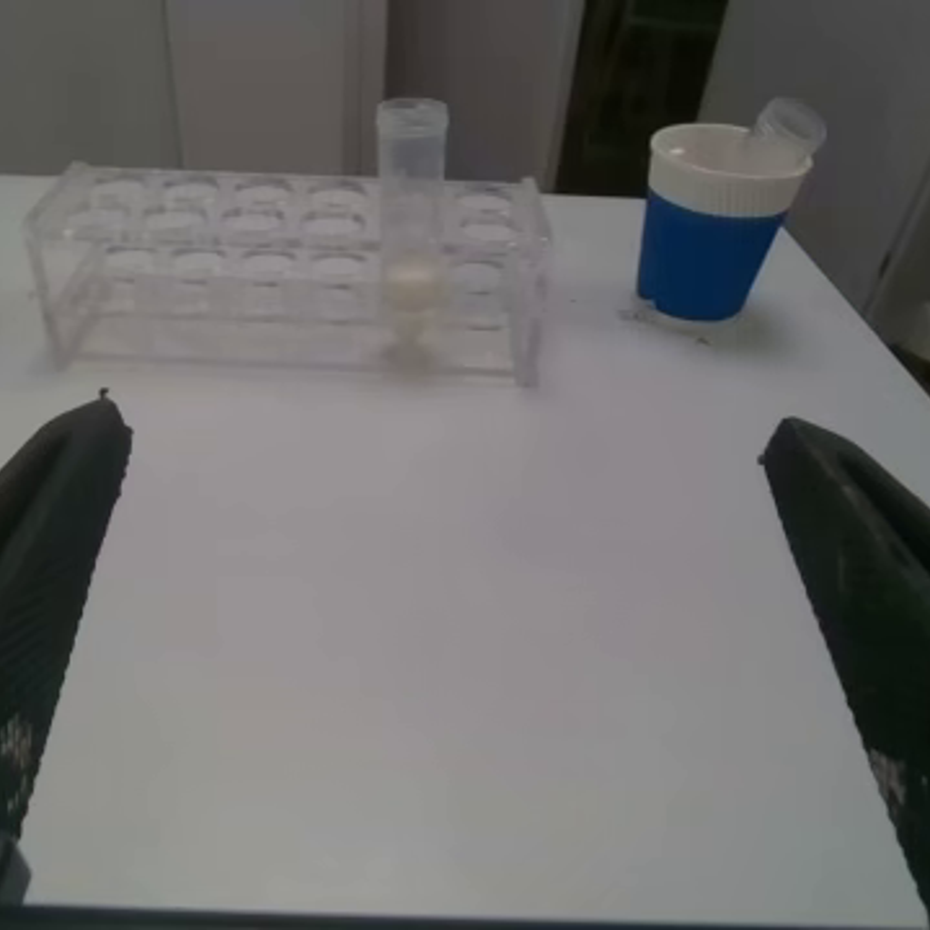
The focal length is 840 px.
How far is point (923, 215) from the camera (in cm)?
146.0
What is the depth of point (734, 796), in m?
0.249
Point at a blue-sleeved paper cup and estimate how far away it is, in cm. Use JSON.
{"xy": [719, 197], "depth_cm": 40.2}
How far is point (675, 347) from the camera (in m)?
0.445
